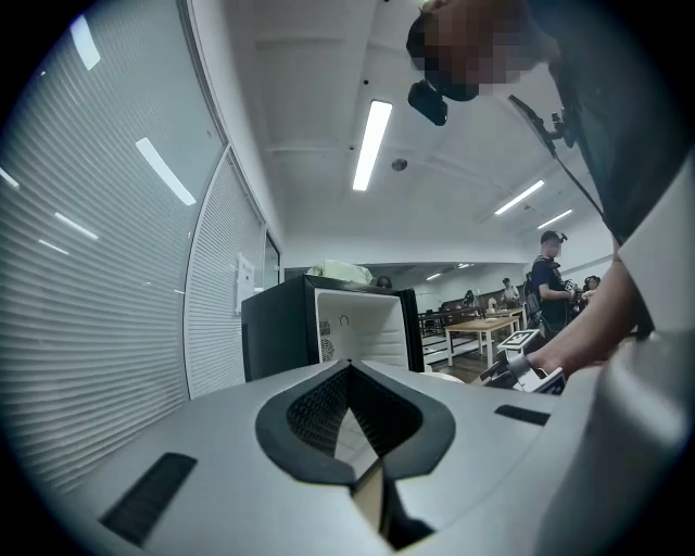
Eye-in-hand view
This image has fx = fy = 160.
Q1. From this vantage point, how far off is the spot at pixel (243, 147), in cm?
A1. around 110.4 cm

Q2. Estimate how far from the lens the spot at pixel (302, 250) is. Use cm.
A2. around 293.5 cm

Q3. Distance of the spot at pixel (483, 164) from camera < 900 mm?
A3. no

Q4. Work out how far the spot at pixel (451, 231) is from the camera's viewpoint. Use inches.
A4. around 141.1 in

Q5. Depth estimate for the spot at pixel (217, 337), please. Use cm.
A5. around 81.7 cm

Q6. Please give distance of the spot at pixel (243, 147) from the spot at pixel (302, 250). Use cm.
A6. around 195.1 cm

